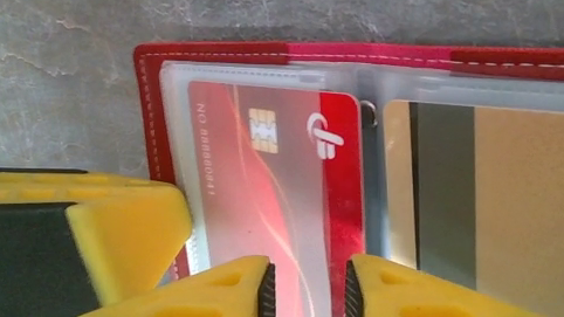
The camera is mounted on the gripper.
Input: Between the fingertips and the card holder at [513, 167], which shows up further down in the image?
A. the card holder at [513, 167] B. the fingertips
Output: B
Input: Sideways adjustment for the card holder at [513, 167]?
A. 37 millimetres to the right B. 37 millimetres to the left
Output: A
